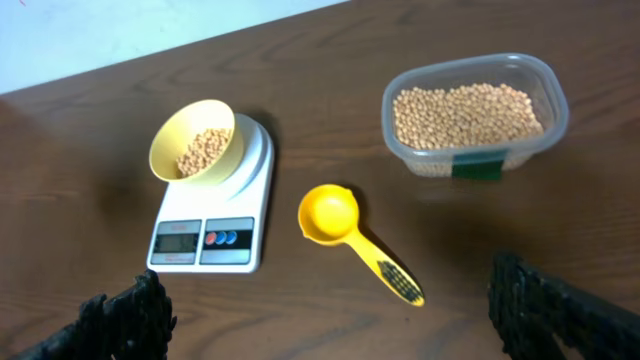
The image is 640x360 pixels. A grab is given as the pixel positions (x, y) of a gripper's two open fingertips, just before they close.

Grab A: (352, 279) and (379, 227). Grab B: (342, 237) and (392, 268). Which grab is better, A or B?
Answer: A

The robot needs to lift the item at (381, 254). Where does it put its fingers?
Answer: [[336, 257], [360, 198]]

